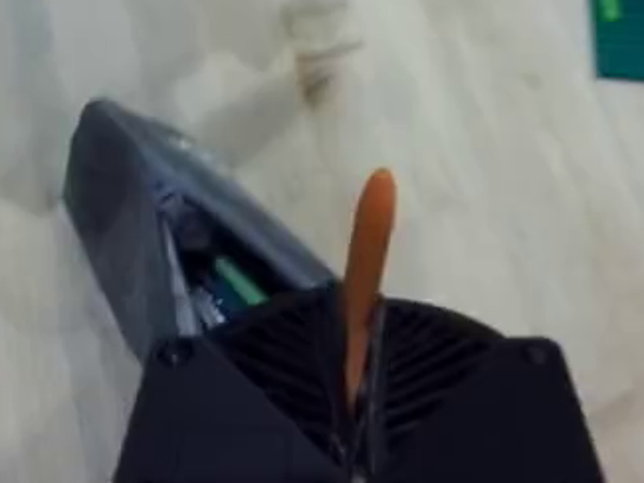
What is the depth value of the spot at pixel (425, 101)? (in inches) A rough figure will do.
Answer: 18 in
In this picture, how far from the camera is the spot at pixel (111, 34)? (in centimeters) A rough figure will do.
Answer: 44 cm
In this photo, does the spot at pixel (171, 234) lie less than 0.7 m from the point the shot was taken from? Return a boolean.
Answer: true
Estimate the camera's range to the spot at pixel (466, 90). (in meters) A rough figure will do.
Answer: 0.45 m
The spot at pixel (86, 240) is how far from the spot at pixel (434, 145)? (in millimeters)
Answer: 208 mm
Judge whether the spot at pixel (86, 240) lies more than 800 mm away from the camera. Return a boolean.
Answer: false
